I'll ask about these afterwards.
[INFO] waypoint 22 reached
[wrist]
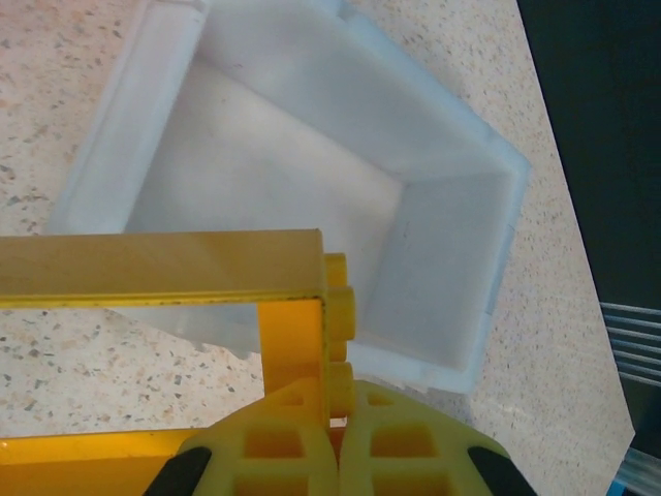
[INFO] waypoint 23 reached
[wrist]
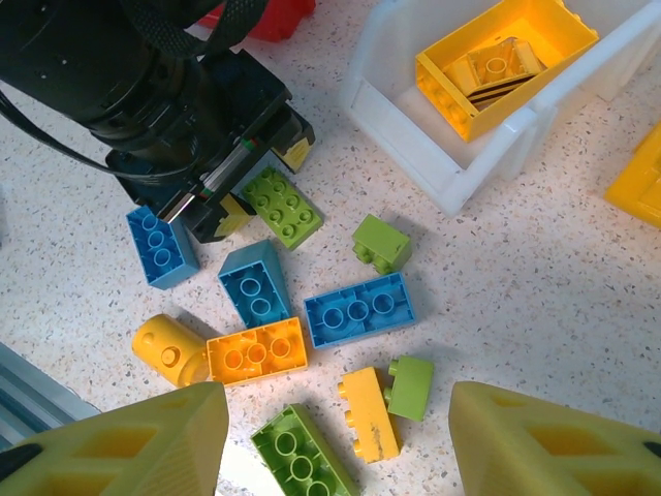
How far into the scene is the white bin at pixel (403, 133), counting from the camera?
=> 257 mm
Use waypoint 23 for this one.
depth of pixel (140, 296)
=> 309 mm
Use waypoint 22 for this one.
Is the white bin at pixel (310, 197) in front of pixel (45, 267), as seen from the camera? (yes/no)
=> No
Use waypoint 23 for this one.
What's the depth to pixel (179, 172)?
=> 208 mm
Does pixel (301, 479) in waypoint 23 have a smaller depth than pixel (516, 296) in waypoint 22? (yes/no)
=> Yes
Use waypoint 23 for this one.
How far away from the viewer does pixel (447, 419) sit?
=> 239 mm
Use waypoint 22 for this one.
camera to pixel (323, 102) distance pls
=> 194 mm
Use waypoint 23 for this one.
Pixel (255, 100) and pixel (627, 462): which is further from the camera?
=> Pixel (255, 100)
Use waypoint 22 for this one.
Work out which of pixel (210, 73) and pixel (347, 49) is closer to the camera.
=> Pixel (347, 49)
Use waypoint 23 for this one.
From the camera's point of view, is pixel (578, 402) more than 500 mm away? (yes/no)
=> No
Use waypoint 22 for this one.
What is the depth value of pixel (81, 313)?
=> 164 mm
